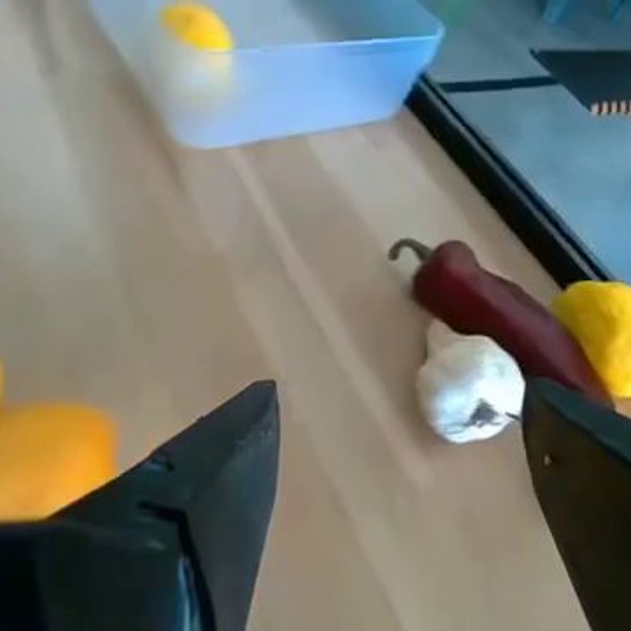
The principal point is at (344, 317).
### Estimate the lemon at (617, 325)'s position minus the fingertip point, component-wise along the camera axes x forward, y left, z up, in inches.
6.7, -4.9, 0.5

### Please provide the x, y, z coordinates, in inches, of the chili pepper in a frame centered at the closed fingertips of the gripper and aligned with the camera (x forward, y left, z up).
6.7, -2.4, 0.8

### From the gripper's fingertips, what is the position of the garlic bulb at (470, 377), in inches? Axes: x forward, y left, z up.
5.1, -1.7, -0.3

